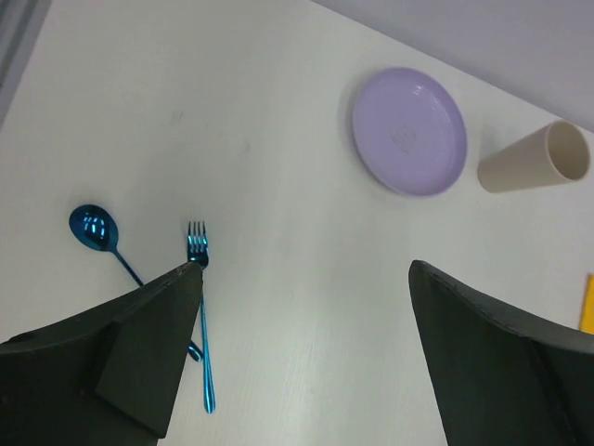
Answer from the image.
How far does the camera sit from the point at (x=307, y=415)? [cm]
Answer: about 43.4 centimetres
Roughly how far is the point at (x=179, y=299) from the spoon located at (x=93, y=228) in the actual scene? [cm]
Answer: about 30.1 centimetres
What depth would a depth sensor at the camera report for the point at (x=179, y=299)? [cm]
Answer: about 12.4 centimetres
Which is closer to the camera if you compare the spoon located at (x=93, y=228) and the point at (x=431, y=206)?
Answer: the spoon located at (x=93, y=228)
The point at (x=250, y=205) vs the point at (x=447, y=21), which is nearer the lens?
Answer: the point at (x=250, y=205)
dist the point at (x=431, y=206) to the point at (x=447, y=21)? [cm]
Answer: about 27.3 centimetres
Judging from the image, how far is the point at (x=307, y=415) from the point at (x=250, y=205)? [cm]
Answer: about 26.4 centimetres
